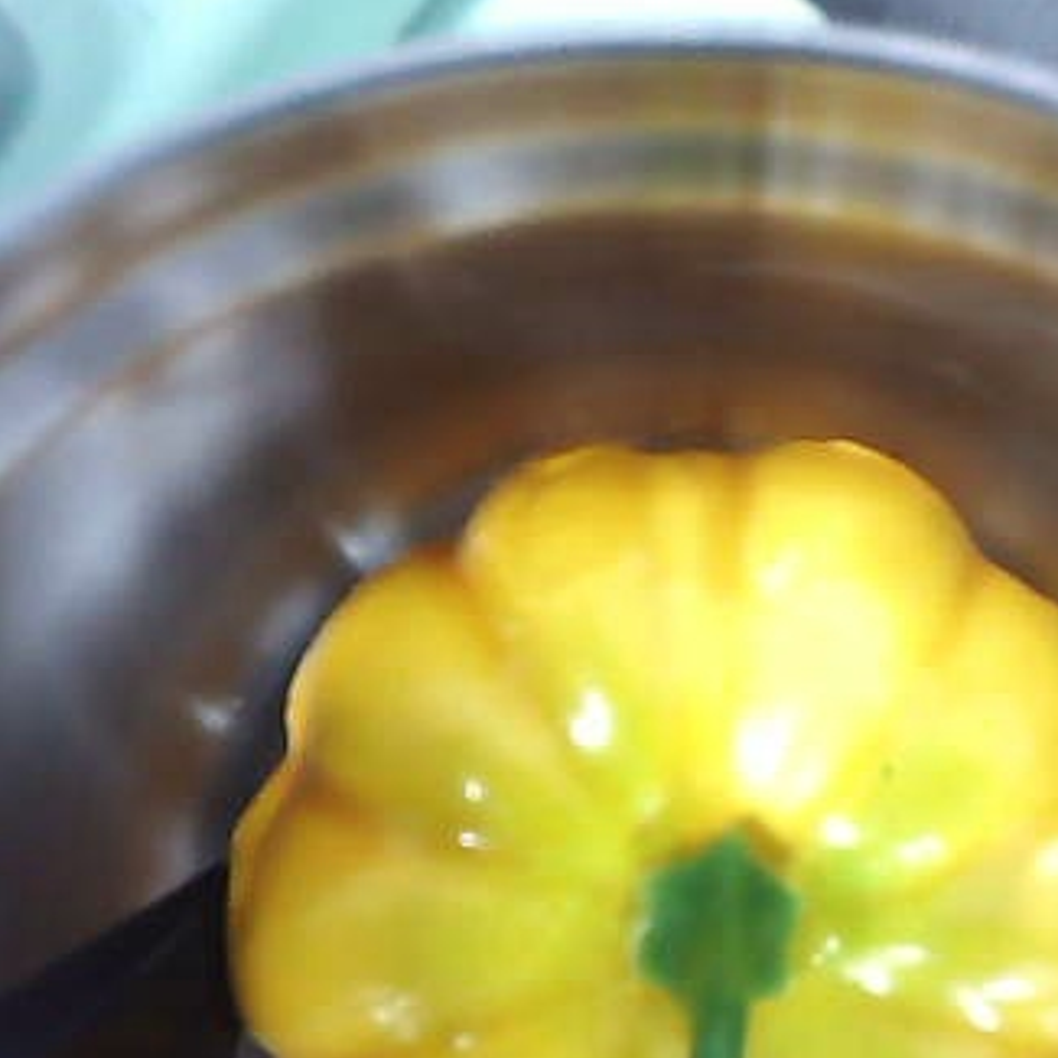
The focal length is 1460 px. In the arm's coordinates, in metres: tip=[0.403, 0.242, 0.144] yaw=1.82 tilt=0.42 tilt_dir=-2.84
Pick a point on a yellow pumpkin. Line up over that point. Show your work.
Yellow pumpkin: at (704, 861)
Going straight down, the gripper lands at: (708, 911)
Error right in the image ≈ 0.000 m
Error up in the image ≈ 0.008 m
Image right, in the arm's axes = (cos(yaw), sin(yaw)) = (cos(1.82), sin(1.82)) = (-0.247, 0.969)
Image up, in the arm's axes = (-sin(yaw), cos(yaw)) = (-0.969, -0.247)
Move = error right × image right + error up × image up = 0.000 × (-0.247, 0.969) + 0.008 × (-0.969, -0.247) = (-0.008, -0.002) m
Goal = tip + move = (0.403, 0.242) + (-0.008, -0.002) = (0.395, 0.240) m
Distance to move = √((-0.008)² + (-0.002)²) = 0.008 m
Lined up to begin with (within 0.02 m)? 0.008 < 0.02, so yes
